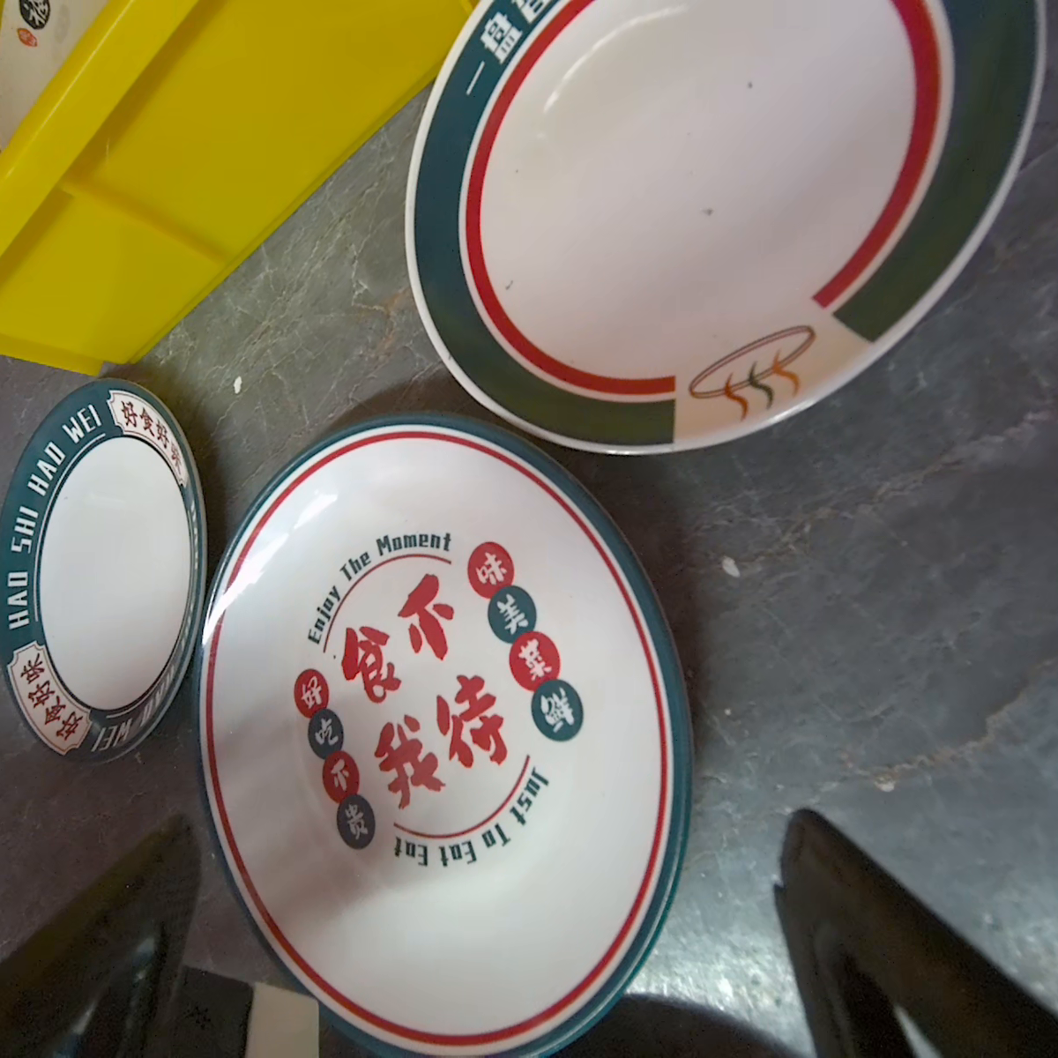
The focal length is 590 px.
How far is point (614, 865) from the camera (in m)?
0.17
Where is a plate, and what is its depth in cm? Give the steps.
Pixel: (712, 185)
Endpoints: (406, 226), (987, 226)
Span in pixels = 987 - 406 = 581 px
True span: about 16.9 cm
Depth = focal length * true span / span in pixels = 590 * 16.9 / 581 = 17.2 cm
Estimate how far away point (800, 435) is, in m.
0.17
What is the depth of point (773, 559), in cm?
17.2
